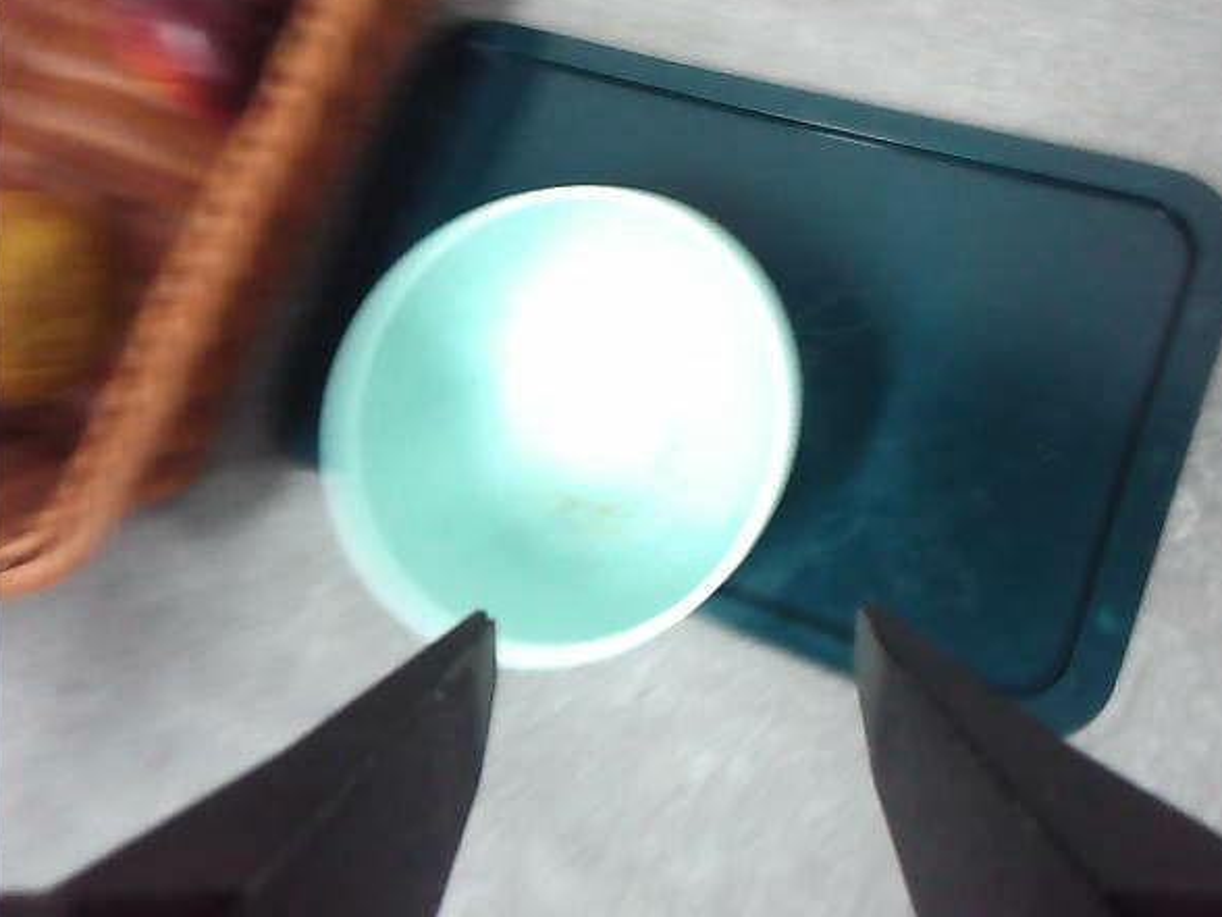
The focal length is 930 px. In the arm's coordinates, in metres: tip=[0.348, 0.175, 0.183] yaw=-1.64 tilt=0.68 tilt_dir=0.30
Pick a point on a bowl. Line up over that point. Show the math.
Bowl: at (560, 402)
Where the gripper would land: (817, 650)
Gap right in the picture ≈ -0.077 m
Gap up in the picture ≈ 0.074 m
Picture right, in the arm's axes = (cos(yaw), sin(yaw)) = (cos(-1.64), sin(-1.64)) = (-0.069, -0.998)
Picture up, in the arm's axes = (-sin(yaw), cos(yaw)) = (0.998, -0.069)
Move = gap right · picture right + gap up · picture up = -0.077 · (-0.069, -0.998) + 0.074 · (0.998, -0.069) = (0.079, 0.072) m
New position = tip + move = (0.348, 0.175) + (0.079, 0.072) = (0.427, 0.247) m
Distance to move = √(0.079² + 0.072²) = 0.107 m
Already lined up (within 0.02 m)? 0.107 ≥ 0.02, so no
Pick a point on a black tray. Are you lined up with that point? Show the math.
Black tray: at (1008, 302)
Where the gripper would land: (817, 650)
Gap right in the picture ≈ 0.056 m
Gap up in the picture ≈ 0.096 m
Picture right, in the arm's axes = (cos(yaw), sin(yaw)) = (cos(-1.64), sin(-1.64)) = (-0.069, -0.998)
Picture up, in the arm's axes = (-sin(yaw), cos(yaw)) = (0.998, -0.069)
Move = gap right · picture right + gap up · picture up = 0.056 · (-0.069, -0.998) + 0.096 · (0.998, -0.069) = (0.092, -0.063) m
New position = tip + move = (0.348, 0.175) + (0.092, -0.063) = (0.440, 0.112) m
Distance to move = √(0.092² + (-0.063)²) = 0.112 m
Lined up (within 0.02 m)? 0.112 ≥ 0.02, so no
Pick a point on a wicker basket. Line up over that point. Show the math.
Wicker basket: at (181, 354)
Where the gripper would land: (817, 650)
Gap right in the picture ≈ -0.167 m
Gap up in the picture ≈ 0.078 m
Picture right, in the arm's axes = (cos(yaw), sin(yaw)) = (cos(-1.64), sin(-1.64)) = (-0.069, -0.998)
Picture up, in the arm's axes = (-sin(yaw), cos(yaw)) = (0.998, -0.069)
Move = gap right · picture right + gap up · picture up = -0.167 · (-0.069, -0.998) + 0.078 · (0.998, -0.069) = (0.089, 0.161) m
New position = tip + move = (0.348, 0.175) + (0.089, 0.161) = (0.437, 0.336) m
Distance to move = √(0.089² + 0.161²) = 0.184 m
Already lined up (within 0.02 m)? 0.184 ≥ 0.02, so no
